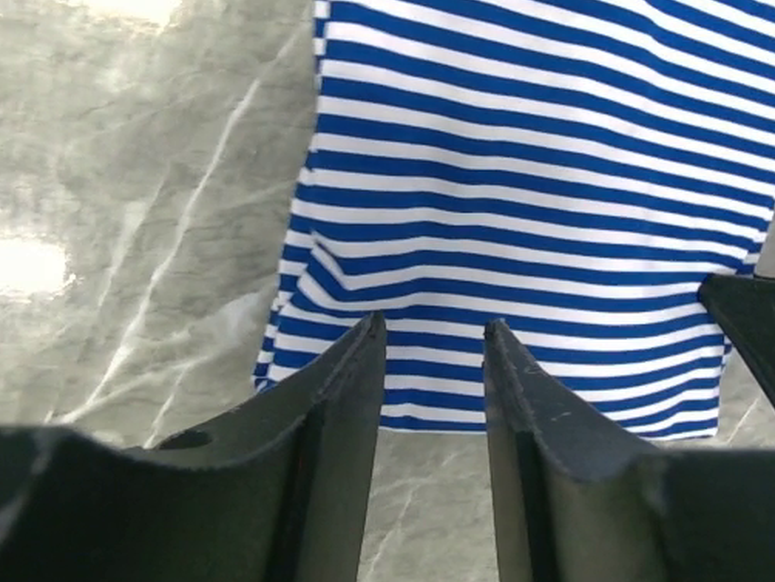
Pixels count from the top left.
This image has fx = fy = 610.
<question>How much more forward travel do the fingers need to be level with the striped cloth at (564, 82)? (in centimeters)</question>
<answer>~10.1 centimeters</answer>
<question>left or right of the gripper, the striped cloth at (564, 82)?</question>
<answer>right</answer>
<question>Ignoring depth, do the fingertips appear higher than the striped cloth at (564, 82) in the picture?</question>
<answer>no</answer>
